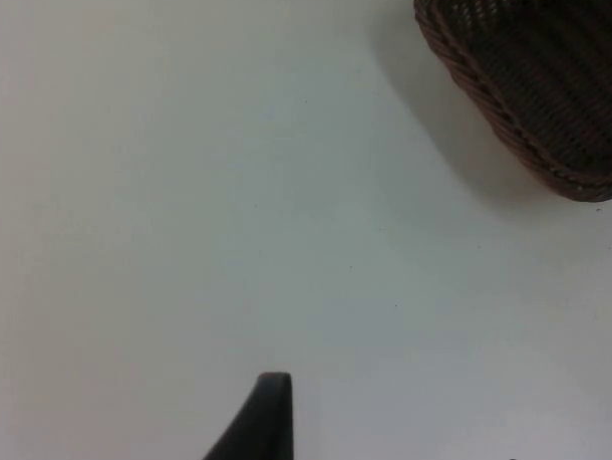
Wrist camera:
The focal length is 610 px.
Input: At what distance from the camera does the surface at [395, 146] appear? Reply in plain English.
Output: The distance from the camera to the surface at [395, 146] is 451 mm.
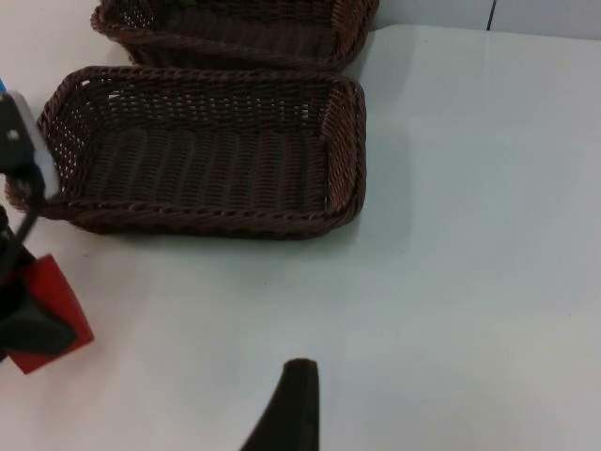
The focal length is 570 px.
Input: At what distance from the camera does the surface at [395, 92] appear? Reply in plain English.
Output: The distance from the camera to the surface at [395, 92] is 638 mm.
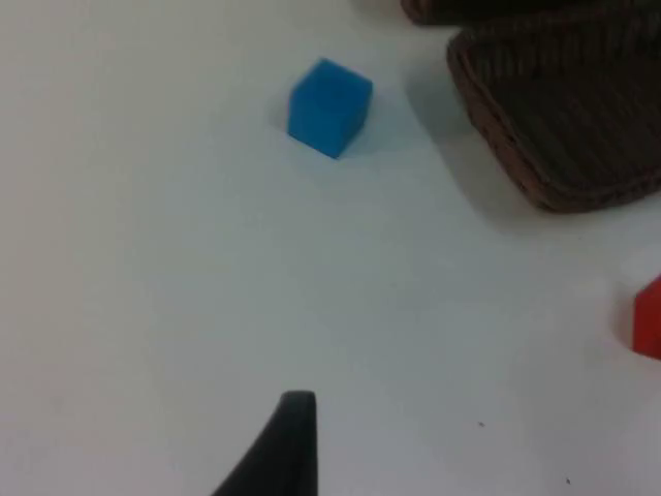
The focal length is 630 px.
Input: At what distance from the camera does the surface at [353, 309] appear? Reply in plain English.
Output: The distance from the camera to the surface at [353, 309] is 450 mm.
